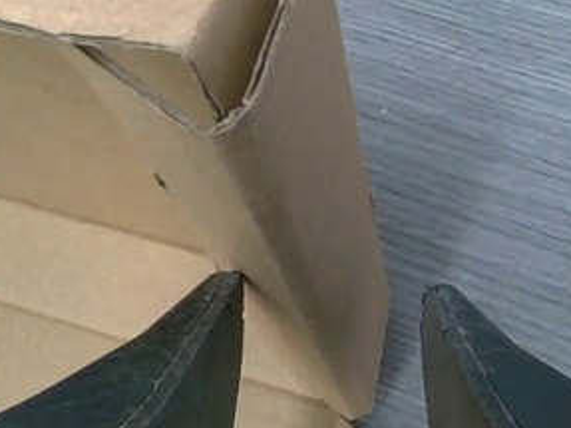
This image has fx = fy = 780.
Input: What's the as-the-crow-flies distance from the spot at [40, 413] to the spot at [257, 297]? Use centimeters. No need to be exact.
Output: 7
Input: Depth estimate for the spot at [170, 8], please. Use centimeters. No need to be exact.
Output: 8
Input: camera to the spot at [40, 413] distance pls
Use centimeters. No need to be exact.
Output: 9
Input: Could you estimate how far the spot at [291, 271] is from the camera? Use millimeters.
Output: 126
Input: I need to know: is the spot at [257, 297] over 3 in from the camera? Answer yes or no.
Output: yes
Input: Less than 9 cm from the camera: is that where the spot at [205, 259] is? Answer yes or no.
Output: no
